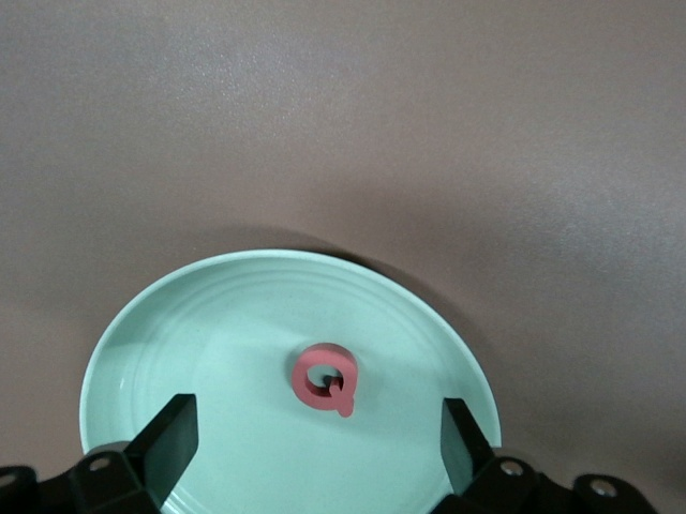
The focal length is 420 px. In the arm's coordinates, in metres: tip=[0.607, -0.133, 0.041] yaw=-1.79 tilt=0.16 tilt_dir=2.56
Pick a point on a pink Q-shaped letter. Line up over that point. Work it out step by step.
Pink Q-shaped letter: pixel (334, 396)
Spot straight below the gripper: (330, 367)
Gap right in the picture ≈ 0.003 m
Gap up in the picture ≈ -0.013 m
Picture right, in the arm's axes = (cos(yaw), sin(yaw)) = (cos(-1.79), sin(-1.79)) = (-0.217, -0.976)
Picture up, in the arm's axes = (-sin(yaw), cos(yaw)) = (0.976, -0.217)
Move = gap right * picture right + gap up * picture up = 0.003 * (-0.217, -0.976) + (-0.013) * (0.976, -0.217) = (-0.013, 0.000) m
New position = tip + move = (0.607, -0.133) + (-0.013, 0.000) = (0.594, -0.133) m
Length of the move = sqrt((-0.013)^2 + 0.000^2) = 0.013 m
Lined up to begin with (within 0.02 m)? 0.013 < 0.02, so yes
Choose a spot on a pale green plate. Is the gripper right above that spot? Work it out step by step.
Pale green plate: pixel (220, 329)
Spot straight below the gripper: (330, 367)
Gap right in the picture ≈ -0.054 m
Gap up in the picture ≈ 0.020 m
Picture right, in the arm's axes = (cos(yaw), sin(yaw)) = (cos(-1.79), sin(-1.79)) = (-0.217, -0.976)
Picture up, in the arm's axes = (-sin(yaw), cos(yaw)) = (0.976, -0.217)
Move = gap right * picture right + gap up * picture up = -0.054 * (-0.217, -0.976) + 0.020 * (0.976, -0.217) = (0.031, 0.048) m
New position = tip + move = (0.607, -0.133) + (0.031, 0.048) = (0.638, -0.085) m
Length of the move = sqrt(0.031^2 + 0.048^2) = 0.057 m
Lined up (within 0.02 m)? 0.057 >= 0.02, so no
